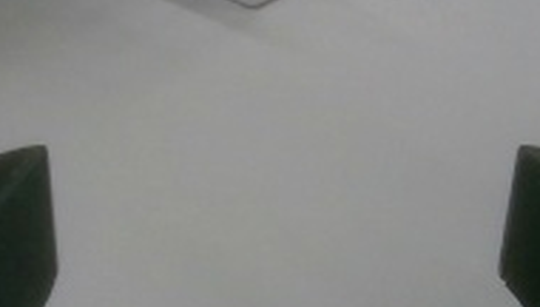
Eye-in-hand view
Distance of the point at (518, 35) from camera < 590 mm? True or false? true
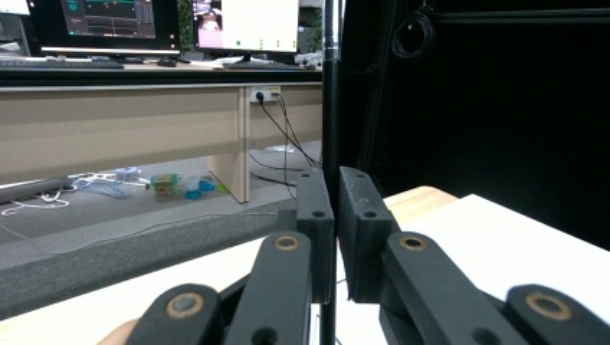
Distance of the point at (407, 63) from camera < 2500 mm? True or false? true
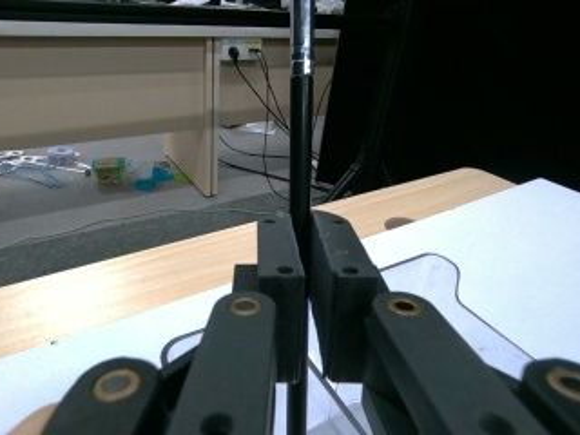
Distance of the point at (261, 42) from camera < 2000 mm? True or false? true
